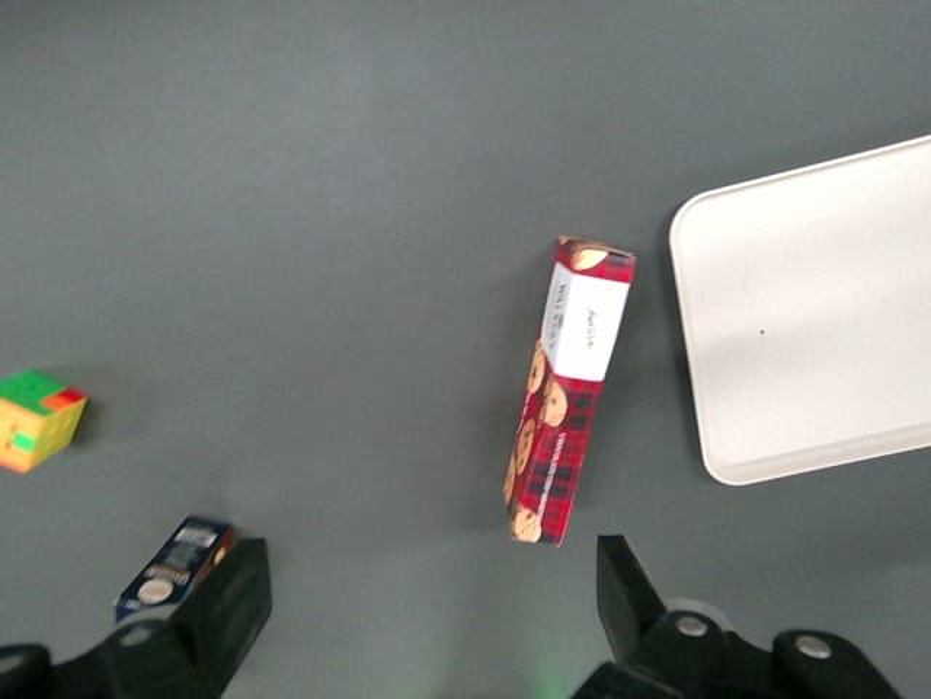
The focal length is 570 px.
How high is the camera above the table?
19 inches
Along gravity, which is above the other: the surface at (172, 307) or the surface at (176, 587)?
the surface at (176, 587)
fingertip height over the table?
13 inches
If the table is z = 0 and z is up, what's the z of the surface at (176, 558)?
2 inches
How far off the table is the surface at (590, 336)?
3 inches
